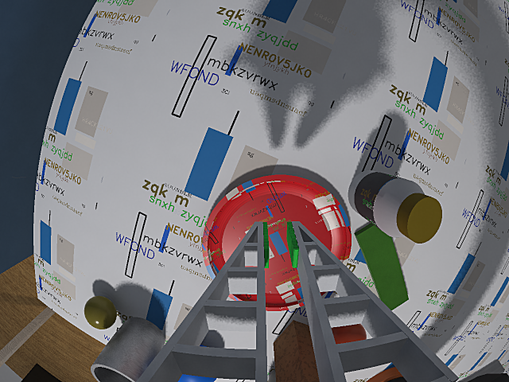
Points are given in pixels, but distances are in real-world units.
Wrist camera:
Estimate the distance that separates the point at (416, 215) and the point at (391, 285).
14.2cm

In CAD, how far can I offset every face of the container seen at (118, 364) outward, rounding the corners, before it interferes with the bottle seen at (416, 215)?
25.1cm

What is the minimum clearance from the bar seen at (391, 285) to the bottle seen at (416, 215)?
0.8cm

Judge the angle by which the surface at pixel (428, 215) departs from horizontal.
0 degrees

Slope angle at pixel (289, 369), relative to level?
90 degrees

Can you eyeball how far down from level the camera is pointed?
79 degrees

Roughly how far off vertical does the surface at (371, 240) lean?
90 degrees

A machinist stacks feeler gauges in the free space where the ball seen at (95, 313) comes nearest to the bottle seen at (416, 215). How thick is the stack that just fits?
27.6cm

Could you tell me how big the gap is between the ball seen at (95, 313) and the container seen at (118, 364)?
0.8cm

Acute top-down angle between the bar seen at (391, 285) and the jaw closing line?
61 degrees

